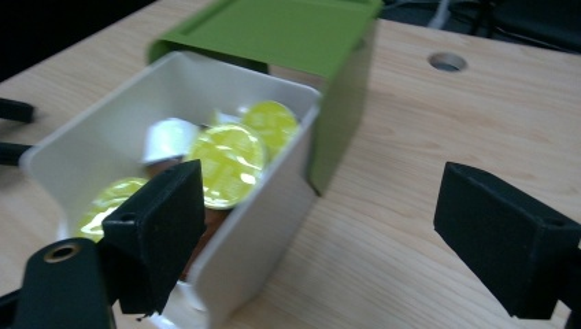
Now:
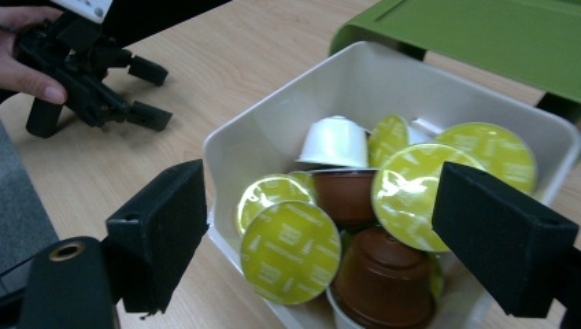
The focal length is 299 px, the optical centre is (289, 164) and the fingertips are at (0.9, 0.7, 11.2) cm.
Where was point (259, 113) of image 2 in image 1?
[100, 124]
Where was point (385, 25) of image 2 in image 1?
[193, 37]
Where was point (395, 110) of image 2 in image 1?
[225, 104]
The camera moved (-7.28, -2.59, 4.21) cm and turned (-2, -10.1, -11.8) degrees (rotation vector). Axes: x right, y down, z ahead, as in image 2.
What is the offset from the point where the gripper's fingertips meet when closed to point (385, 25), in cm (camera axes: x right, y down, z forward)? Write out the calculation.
Same point in image 1: (193, 37)
Lens distortion: small
Corrected for the turn = (193, 37) rotated by (2, 10.1, 11.8) degrees = (275, 17)
Shift in x = 275 − 385 = -110 px
Pixels from centre = 275 − 289 = -14 px
Depth = (focal length × move right − pixels from centre × move ahead) ÷ shift = (299 × (-7.28) − (-14) × 4.21) ÷ (-110) = (-2176.72 − (-58.94)) ÷ (-110) = -2117.78 ÷ (-110) = 19.3 cm
Right of the camera = (x − centre x) × depth ÷ focal length = (385 − 289) × 19.3 ÷ 299 = 6.2 cm
Down from the camera = (y − centre y) × depth ÷ focal length = (25 − 164) × 19.3 ÷ 299 = -9.0 cm
From the fingertips = (right, down, depth) − fingertips = (6.2, -9.0, 19.3) − (0.9, 0.7, 11.2) = (5.3, -9.7, 8.1) cm
Between the fingers? no
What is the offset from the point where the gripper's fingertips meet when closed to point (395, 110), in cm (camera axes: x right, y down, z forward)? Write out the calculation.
Same point in image 1: (225, 104)
Lens distortion: small
Corrected for the turn = (225, 104) rotated by (2, 10.1, 11.8) degrees = (292, 88)
Shift in x = 292 − 395 = -103 px
Pixels from centre = 292 − 289 = 3 px
Depth = (focal length × move right − pixels from centre × move ahead) ÷ shift = (299 × (-7.28) − 3 × 4.21) ÷ (-103) = (-2176.72 − 12.63) ÷ (-103) = -2189.35 ÷ (-103) = 21.3 cm
Right of the camera = (x − centre x) × depth ÷ focal length = (395 − 289) × 21.3 ÷ 299 = 7.6 cm
Down from the camera = (y − centre y) × depth ÷ focal length = (110 − 164) × 21.3 ÷ 299 = -3.8 cm
From the fingertips = (right, down, depth) − fingertips = (7.6, -3.8, 21.3) − (0.9, 0.7, 11.2) = (6.7, -4.5, 10.1) cm
Between the fingers? no
